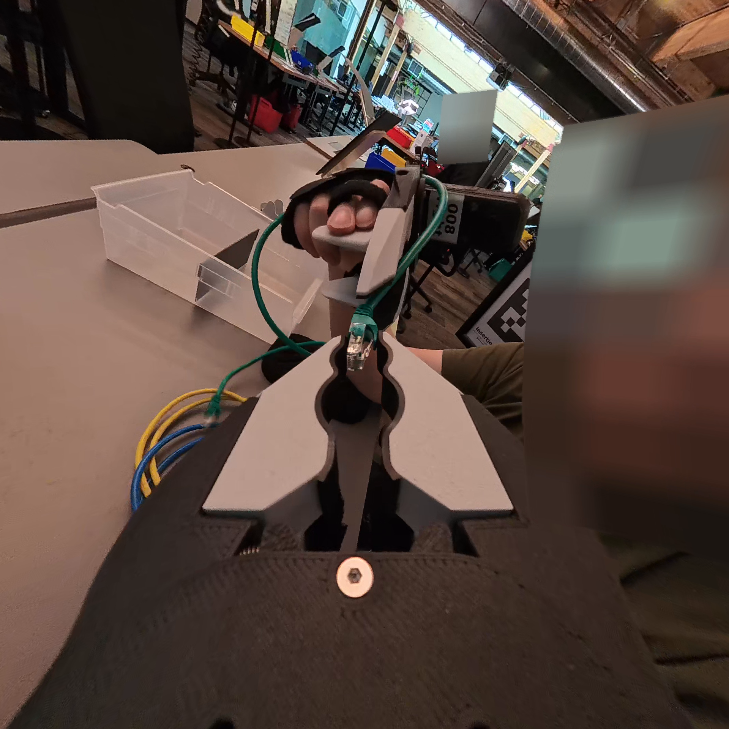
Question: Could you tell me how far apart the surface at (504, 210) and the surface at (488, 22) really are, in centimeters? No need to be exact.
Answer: ~684 cm

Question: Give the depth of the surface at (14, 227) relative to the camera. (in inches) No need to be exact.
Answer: ~16 in

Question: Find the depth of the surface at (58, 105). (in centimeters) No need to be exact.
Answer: ~184 cm

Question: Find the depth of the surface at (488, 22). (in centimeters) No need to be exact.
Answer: ~457 cm

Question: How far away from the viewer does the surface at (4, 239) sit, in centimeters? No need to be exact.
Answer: ~39 cm

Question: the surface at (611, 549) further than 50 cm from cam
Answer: no

